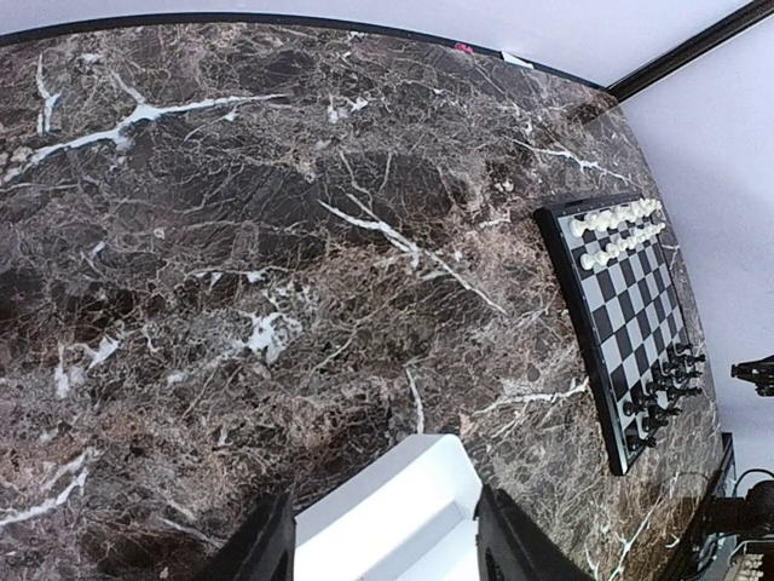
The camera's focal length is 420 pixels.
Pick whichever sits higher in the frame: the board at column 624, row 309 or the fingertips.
The board at column 624, row 309
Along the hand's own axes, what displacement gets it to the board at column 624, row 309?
10.4 inches to the right / 3.6 inches down / 11.6 inches forward
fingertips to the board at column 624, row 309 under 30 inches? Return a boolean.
True
